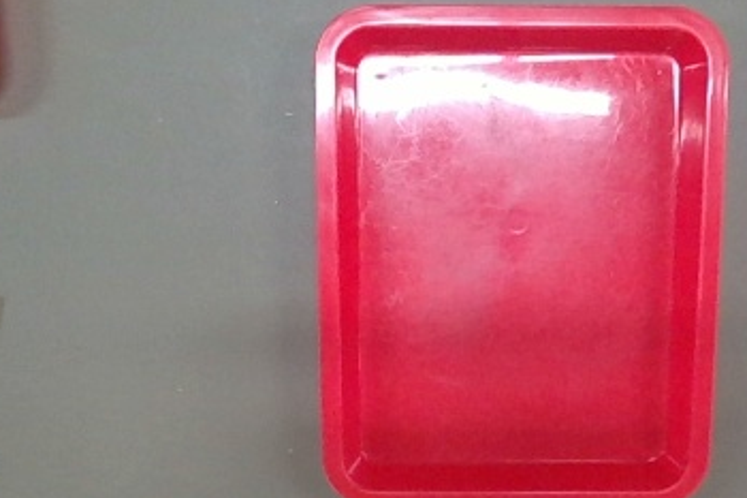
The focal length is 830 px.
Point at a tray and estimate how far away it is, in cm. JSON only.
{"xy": [519, 157], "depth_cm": 56.2}
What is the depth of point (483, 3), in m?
0.55
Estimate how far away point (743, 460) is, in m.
0.60
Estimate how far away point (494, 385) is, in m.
0.59
